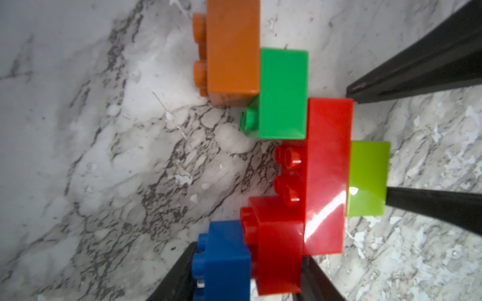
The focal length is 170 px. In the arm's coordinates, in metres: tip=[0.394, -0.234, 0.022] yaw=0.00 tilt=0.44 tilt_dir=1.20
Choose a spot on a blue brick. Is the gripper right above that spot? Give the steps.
Blue brick: at (221, 262)
Where the gripper would land: (243, 249)
Gap right in the image ≈ -0.013 m
Gap up in the image ≈ 0.012 m (measured parallel to the ground, though from here the point appears below the landing spot)
Image right, in the arm's axes = (cos(yaw), sin(yaw)) = (cos(0.00), sin(0.00)) = (1.000, 0.000)
Image up, in the arm's axes = (-sin(yaw), cos(yaw)) = (0.000, 1.000)
Move = gap right × image right + gap up × image up = -0.013 × (1.000, 0.000) + 0.012 × (0.000, 1.000) = (-0.013, 0.012) m
New position = tip + move = (0.394, -0.234) + (-0.013, 0.012) = (0.381, -0.222) m
Distance to move = √((-0.013)² + 0.012²) = 0.018 m
Lined up (within 0.02 m)? 0.018 < 0.02, so yes
